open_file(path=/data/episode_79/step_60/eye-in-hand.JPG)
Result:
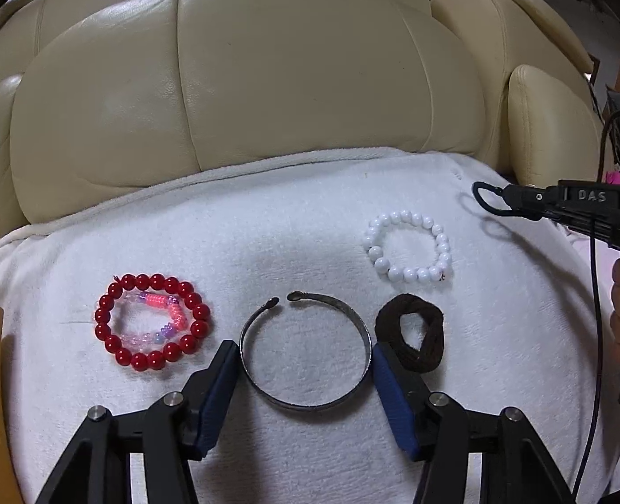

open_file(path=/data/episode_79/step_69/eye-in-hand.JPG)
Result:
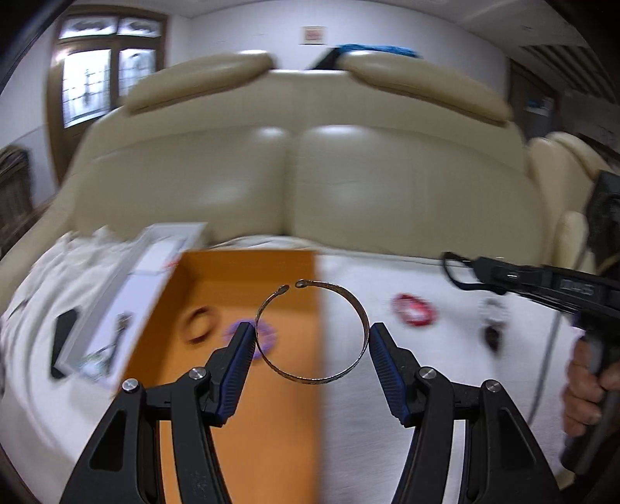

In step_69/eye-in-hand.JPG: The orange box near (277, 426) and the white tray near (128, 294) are 31.9 cm apart.
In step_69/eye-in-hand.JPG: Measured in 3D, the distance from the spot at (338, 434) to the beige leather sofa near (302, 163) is 45.8 cm.
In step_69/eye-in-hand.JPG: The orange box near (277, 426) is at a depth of 19.6 cm.
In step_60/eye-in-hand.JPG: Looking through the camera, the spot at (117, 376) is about 10.0 cm away.
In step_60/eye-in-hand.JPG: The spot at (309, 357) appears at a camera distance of 11.9 cm.
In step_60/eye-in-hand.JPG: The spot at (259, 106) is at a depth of 21.2 cm.
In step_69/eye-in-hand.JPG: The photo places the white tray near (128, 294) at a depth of 31.4 cm.
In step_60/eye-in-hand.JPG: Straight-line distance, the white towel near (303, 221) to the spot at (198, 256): 7.4 cm.
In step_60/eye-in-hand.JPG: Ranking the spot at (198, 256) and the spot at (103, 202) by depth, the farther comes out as the spot at (103, 202).
